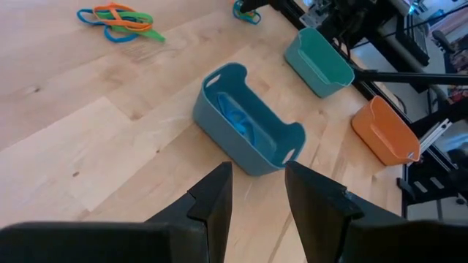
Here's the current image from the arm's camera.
1. The gripper's maximum opening is 30cm. Is the teal basket at 306,62 too wide to go between the fingers?
no
2. Vertically in the image, from the blue basket at 256,138 to the teal basket at 306,62: up or down?
up
